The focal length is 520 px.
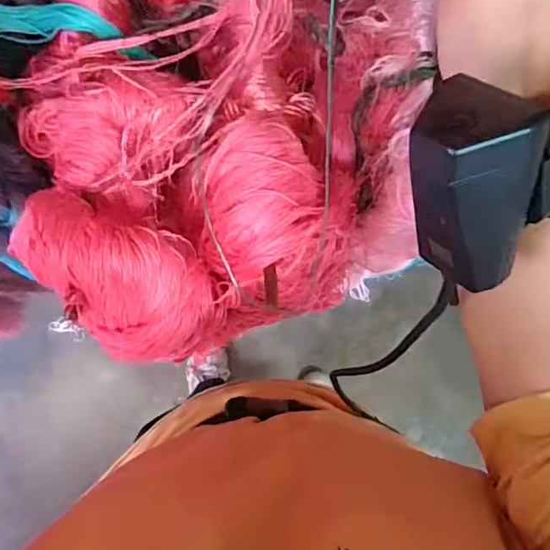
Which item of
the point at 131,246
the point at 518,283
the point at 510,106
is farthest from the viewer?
the point at 131,246

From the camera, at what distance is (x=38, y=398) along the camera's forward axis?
1.304 metres

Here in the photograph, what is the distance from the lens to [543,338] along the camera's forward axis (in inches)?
8.29

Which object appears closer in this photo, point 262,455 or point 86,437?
point 262,455

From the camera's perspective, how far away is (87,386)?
4.299 feet

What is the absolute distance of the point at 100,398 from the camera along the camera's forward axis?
1314 mm

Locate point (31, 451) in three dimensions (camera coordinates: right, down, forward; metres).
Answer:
(-0.613, 0.446, 1.308)

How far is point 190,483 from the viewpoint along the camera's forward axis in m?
0.269

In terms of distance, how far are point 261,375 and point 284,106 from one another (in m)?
1.116

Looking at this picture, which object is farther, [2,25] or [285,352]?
[285,352]

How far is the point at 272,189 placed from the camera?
0.282 metres

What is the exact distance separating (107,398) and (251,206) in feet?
3.822

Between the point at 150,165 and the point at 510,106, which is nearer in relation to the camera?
the point at 510,106

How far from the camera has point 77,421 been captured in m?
1.311

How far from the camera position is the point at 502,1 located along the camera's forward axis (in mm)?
159

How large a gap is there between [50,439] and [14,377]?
0.593 feet

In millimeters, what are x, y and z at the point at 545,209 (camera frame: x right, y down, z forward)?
(85, -21, 163)

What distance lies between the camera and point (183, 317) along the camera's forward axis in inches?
12.11

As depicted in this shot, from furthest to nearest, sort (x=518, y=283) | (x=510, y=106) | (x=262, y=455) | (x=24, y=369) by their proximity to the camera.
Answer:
(x=24, y=369) > (x=262, y=455) > (x=518, y=283) > (x=510, y=106)

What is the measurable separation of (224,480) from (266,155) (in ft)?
0.580

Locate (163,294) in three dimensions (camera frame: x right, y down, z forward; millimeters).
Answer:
(-61, 11, 286)

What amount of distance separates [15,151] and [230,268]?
0.178 m

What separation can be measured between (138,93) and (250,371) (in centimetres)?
111.4
